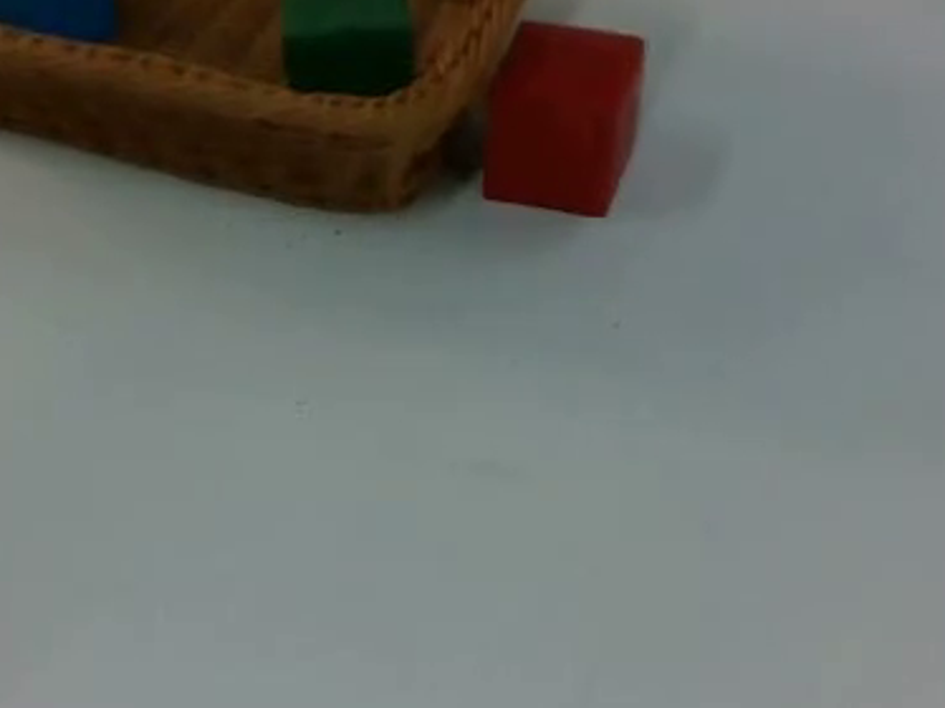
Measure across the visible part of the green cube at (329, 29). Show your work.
Actual size ≈ 4.8 cm
Opposite edges: (284, 29), (413, 29)
Apparent size = 413 - 284 = 129 px
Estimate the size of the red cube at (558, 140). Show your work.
Actual size ≈ 6.5 cm
Opposite edges: (550, 205), (573, 30)
Apparent size = √((573 - 550)² + (205 - 30)²) = 177 px
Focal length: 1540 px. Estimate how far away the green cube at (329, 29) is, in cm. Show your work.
Depth = focal length · actual size / apparent size = 1540 · 4.8 / 129 = 57.3 cm
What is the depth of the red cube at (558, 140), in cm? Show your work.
Depth = focal length · actual size / apparent size = 1540 · 6.5 / 177 = 56.6 cm
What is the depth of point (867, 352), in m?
0.537
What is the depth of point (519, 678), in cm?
45.9
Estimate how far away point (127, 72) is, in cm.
56.6
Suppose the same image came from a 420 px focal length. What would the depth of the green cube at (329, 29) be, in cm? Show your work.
Depth = focal length · actual size / apparent size = 420 · 4.8 / 129 = 15.6 cm
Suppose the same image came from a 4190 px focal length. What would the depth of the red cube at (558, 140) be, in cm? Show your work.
Depth = focal length · actual size / apparent size = 4190 · 6.5 / 177 = 153.9 cm
